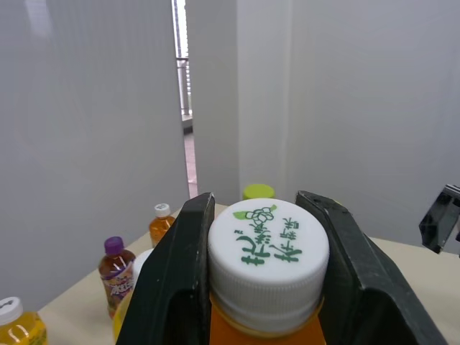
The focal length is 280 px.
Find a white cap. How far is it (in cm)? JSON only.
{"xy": [269, 248], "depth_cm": 6.8}
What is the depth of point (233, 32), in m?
0.809
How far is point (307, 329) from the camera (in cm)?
7.3
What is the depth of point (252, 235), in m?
0.072
